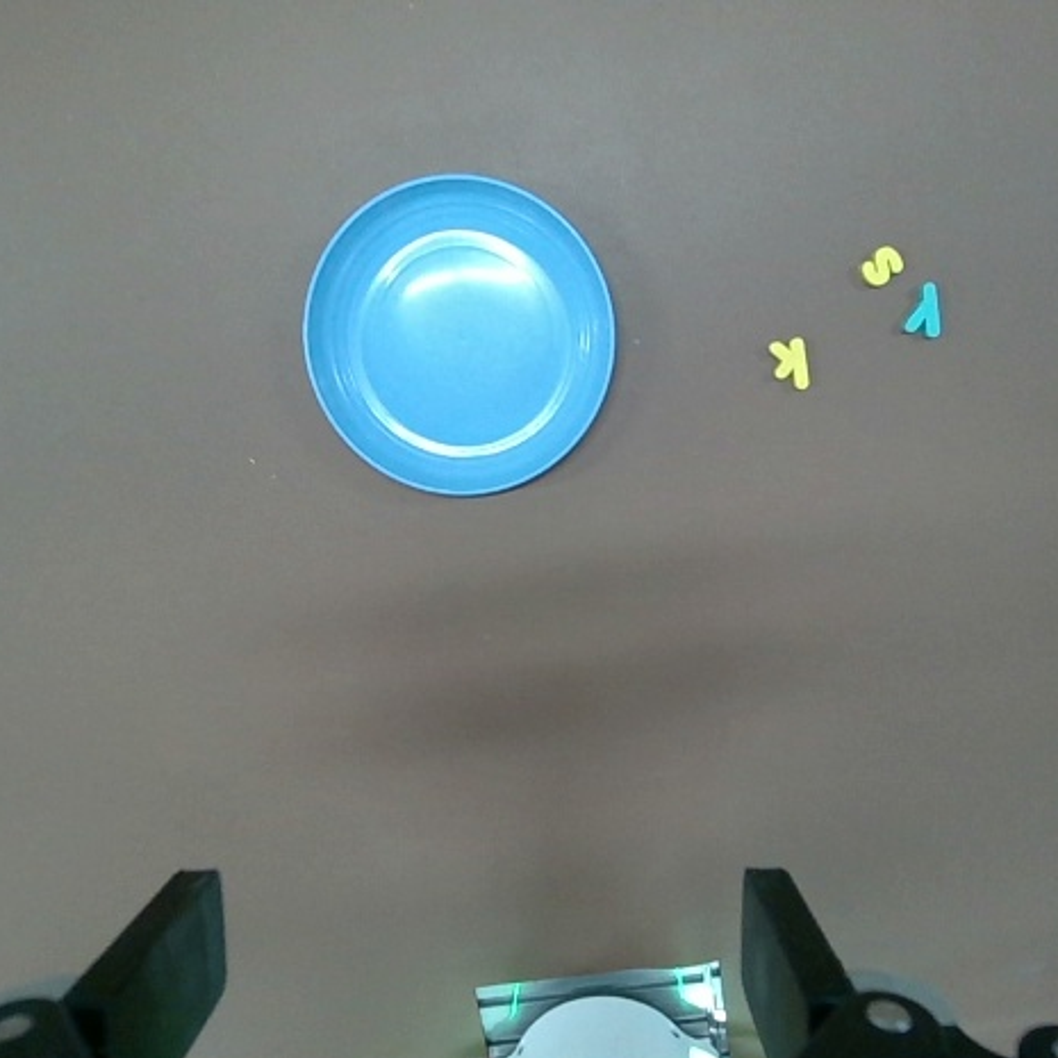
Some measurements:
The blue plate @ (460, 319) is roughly 19 cm across.
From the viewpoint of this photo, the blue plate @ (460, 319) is 57 cm away.
